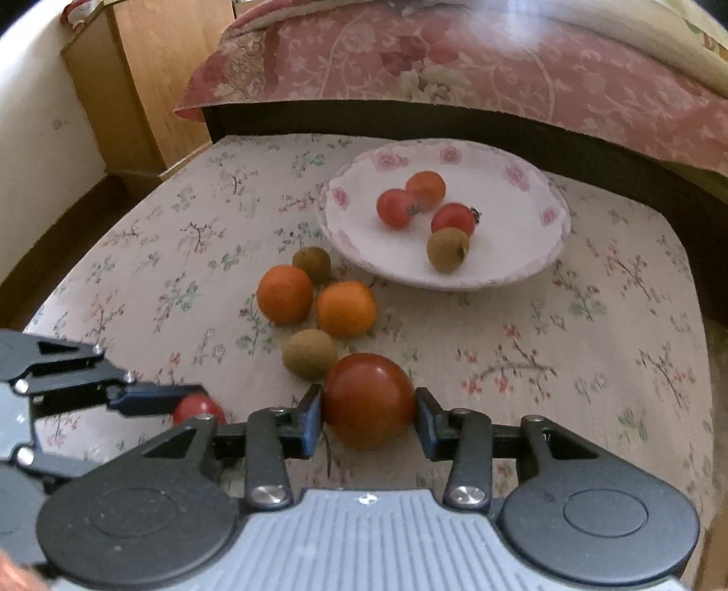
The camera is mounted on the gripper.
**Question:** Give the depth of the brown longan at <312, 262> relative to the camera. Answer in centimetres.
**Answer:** 21.6 cm

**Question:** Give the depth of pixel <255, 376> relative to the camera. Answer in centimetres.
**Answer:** 19.2 cm

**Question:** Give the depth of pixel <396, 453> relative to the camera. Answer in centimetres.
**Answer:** 15.8 cm

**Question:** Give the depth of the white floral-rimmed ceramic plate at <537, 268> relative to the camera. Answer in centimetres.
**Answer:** 17.3 cm

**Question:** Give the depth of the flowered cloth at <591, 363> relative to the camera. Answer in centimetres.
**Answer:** 16.9 cm

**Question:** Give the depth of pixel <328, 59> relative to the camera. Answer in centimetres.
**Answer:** 30.4 cm

